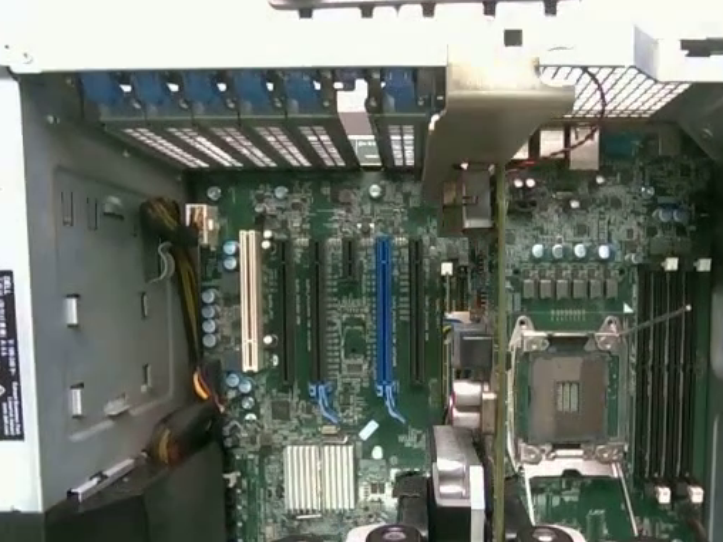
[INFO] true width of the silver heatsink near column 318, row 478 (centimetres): 4
